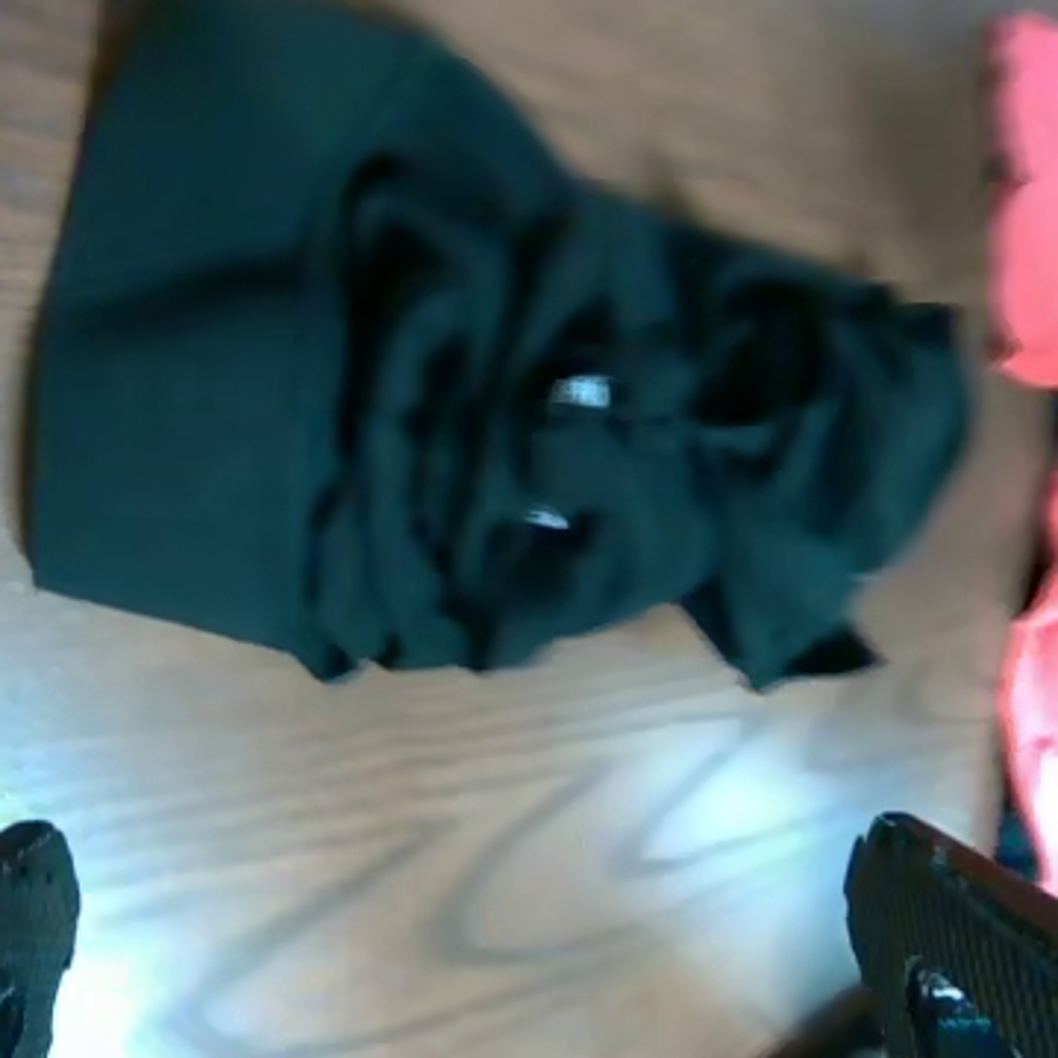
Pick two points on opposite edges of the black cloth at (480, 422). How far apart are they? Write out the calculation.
True size ≈ 14.7 cm
Opposite edges: (403, 665), (561, 169)
Size in the image = √((561 - 403)² + (665 - 169)²) = 521 px
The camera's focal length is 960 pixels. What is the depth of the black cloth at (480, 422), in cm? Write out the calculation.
Depth = focal length × true size / size in the image = 960 × 14.7 / 521 = 27.1 cm
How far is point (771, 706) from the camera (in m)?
0.45
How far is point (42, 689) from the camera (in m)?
0.24
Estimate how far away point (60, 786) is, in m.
0.24
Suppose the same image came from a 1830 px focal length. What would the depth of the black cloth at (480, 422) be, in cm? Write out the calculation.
Depth = focal length × true size / size in the image = 1830 × 14.7 / 521 = 51.6 cm
